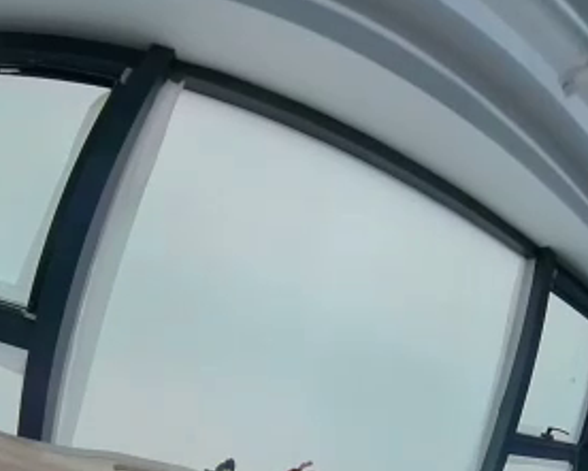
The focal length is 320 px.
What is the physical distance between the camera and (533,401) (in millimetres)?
1129

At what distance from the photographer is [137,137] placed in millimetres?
942

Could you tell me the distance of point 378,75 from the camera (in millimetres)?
867

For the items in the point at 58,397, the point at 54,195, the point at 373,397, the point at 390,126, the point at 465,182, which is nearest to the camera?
the point at 58,397

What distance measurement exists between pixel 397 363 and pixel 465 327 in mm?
344

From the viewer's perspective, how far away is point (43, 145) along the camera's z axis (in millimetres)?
871

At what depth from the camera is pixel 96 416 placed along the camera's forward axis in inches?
29.05

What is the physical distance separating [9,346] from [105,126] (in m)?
0.646

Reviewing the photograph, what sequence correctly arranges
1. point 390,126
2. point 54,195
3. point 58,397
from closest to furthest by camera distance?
point 58,397 < point 54,195 < point 390,126

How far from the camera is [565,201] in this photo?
3.192 ft

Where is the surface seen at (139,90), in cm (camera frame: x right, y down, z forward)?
(-43.2, -43.7, 91.4)

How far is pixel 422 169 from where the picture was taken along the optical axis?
1.153 metres

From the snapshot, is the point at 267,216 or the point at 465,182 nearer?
the point at 267,216

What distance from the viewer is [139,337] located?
2.727 feet

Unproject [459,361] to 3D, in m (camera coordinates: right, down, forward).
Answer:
(0.642, 0.447, 1.077)

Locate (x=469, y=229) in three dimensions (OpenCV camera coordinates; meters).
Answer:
(0.695, -0.058, 1.227)

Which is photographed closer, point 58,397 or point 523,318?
point 58,397

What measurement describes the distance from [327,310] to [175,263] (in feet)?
1.566

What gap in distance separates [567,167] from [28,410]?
1.900 m

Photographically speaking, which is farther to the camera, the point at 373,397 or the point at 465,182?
the point at 465,182

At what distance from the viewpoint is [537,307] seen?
1154 millimetres

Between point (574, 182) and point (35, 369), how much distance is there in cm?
184.1

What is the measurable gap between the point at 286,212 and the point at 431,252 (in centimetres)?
54.9
